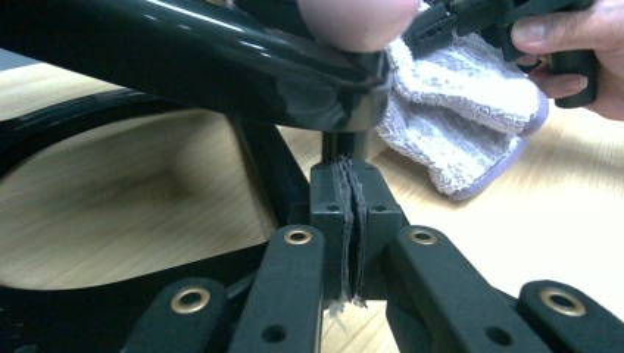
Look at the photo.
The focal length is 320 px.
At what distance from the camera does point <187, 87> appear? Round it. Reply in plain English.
Roughly 8cm from the viewpoint.
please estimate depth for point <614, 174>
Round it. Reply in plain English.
I'd say 24cm.
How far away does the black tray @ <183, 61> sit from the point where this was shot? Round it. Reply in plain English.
7cm or so.
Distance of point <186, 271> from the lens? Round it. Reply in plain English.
16cm from the camera.
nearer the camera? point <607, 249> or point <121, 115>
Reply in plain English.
Looks like point <607, 249>.
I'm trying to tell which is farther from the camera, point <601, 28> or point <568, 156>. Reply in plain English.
The more distant is point <568, 156>.
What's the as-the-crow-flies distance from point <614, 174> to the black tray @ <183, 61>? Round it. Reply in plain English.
Approximately 31cm.
